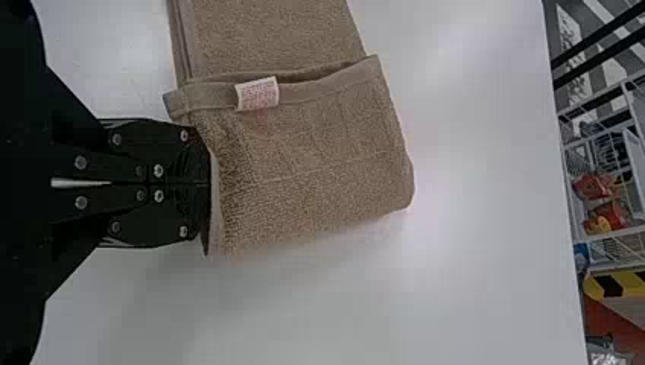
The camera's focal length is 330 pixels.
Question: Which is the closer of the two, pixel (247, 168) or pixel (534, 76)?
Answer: Pixel (247, 168).

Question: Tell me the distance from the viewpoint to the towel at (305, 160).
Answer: 24.5 cm.

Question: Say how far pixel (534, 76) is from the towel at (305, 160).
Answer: 52.9 cm.

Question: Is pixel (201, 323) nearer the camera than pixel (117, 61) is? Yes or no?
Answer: Yes.

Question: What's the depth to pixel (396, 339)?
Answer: 25.4 cm.

